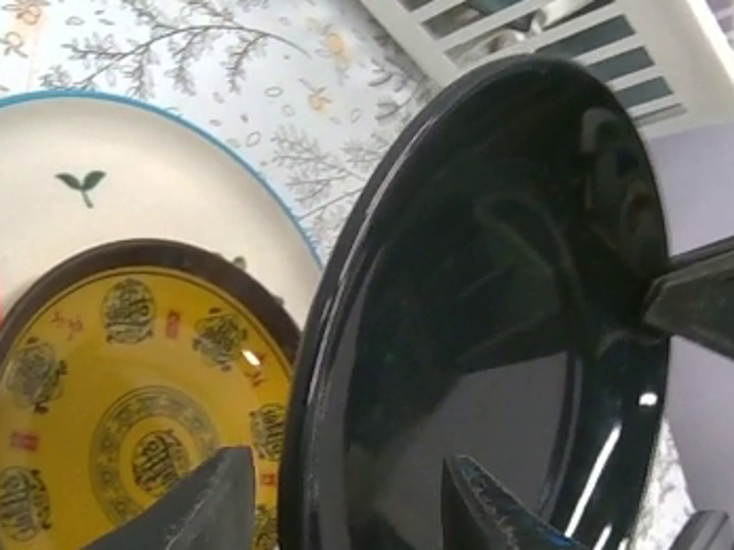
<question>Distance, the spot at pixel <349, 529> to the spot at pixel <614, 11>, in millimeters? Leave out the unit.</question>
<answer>342</answer>
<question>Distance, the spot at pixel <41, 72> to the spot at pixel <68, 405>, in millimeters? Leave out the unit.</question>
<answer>130</answer>
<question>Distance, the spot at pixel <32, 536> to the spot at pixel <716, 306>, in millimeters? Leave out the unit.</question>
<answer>207</answer>
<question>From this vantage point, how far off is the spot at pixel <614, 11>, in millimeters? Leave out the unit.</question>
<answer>413</answer>
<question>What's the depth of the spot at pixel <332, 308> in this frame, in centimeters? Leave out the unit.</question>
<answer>11.8</answer>
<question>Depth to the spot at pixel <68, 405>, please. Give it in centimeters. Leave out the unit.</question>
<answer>26.4</answer>
